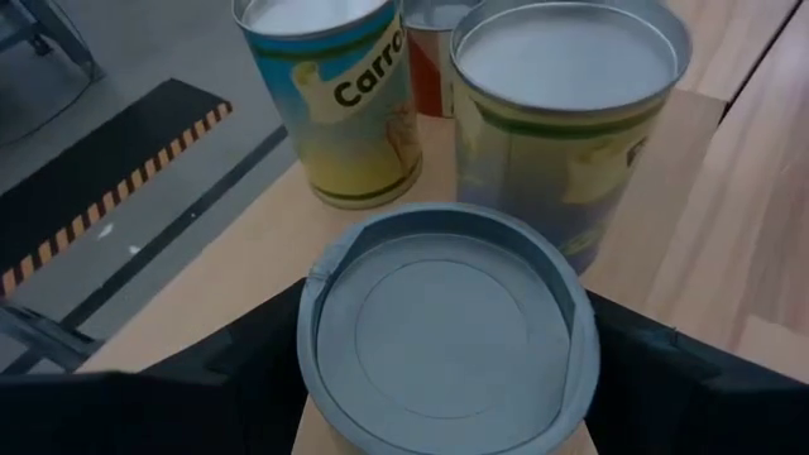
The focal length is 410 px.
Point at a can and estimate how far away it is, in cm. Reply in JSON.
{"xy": [326, 43], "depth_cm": 14.4}
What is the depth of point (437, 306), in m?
0.094
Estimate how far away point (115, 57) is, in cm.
208.4
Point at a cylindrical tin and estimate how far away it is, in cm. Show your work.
Pixel: (448, 336)
Endpoints: (298, 329), (594, 329)
Size in the image = 594 − 298 = 296 px
Real size ≈ 6.0 cm
Distance = focal length × real size / size in the image = 410 × 6.0 / 296 = 8.3 cm
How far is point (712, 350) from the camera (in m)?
0.069
